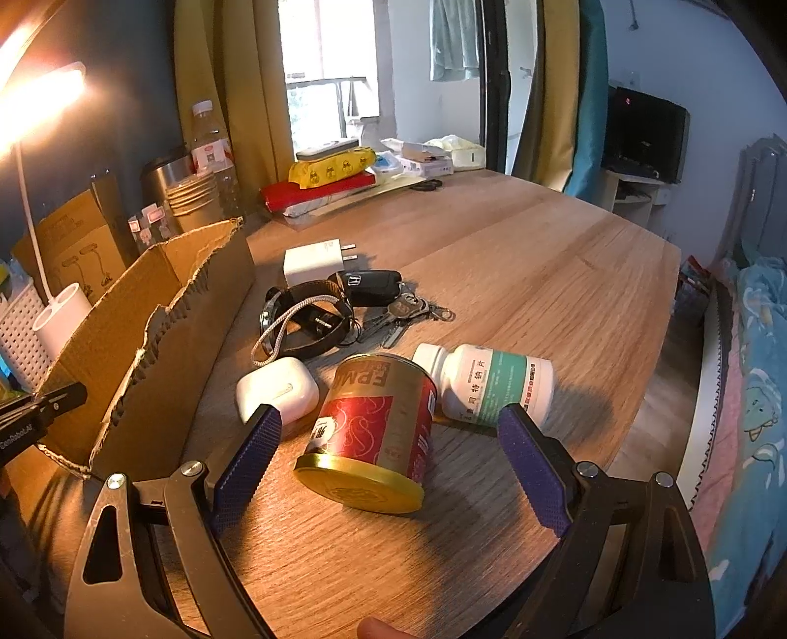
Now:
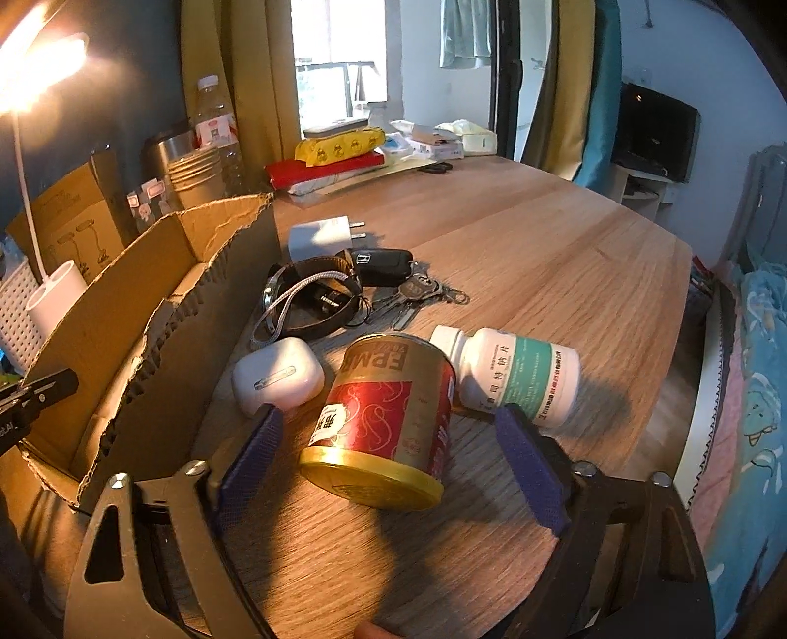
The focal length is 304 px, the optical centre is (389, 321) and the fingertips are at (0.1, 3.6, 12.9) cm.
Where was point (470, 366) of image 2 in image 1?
[449, 381]
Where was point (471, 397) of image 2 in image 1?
[452, 408]
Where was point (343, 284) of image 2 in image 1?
[335, 306]
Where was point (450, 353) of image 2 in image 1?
[431, 369]
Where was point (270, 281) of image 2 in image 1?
[267, 305]
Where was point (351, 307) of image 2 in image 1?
[342, 328]
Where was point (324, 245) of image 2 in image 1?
[318, 268]
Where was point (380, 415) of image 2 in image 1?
[364, 426]
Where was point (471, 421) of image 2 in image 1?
[455, 430]
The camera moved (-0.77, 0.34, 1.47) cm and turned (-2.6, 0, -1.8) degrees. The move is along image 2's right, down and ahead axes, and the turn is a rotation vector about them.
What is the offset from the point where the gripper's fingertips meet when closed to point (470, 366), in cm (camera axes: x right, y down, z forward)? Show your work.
In image 1: (449, 381)
Lens distortion: too large to triangulate
Estimated depth ~ 13.5 cm
Right of the camera = (x - centre x) * depth / focal length = (470 - 389) * 13.5 / 304 = 3.6 cm
Down from the camera = (y - centre y) * depth / focal length = (366 - 321) * 13.5 / 304 = 2.0 cm
Offset = (right, down, depth) - fingertips = (3.6, 2.0, 13.5) - (0.1, 3.6, 12.9) = (3.5, -1.6, 0.6) cm
If I closed now, would that point be between the fingertips? maybe
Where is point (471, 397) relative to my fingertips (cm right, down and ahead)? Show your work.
In image 1: (452, 408)
Lens distortion: small
Corrected for the turn = (452, 408) rotated by (2.6, 0, 1.8) degrees = (449, 395)
Parallax in x = 449 - 471 = -22 px
Pixels from centre = 449 - 389 = 60 px
Depth = (focal length * move right - pixels from centre * move ahead) / parallax = (304 * (-0.77) - 60 * 1.47) / (-22) = (-234.08 - 88.2) / (-22) = -322.28 / (-22) = 14.6 cm
Right of the camera ~ 4.1 cm
Down from the camera ~ 3.8 cm
Offset = (right, down, depth) - fingertips = (4.1, 3.8, 14.6) - (0.1, 3.6, 12.9) = (4.0, 0.2, 1.7) cm
If I closed now, would that point be between the fingertips? no
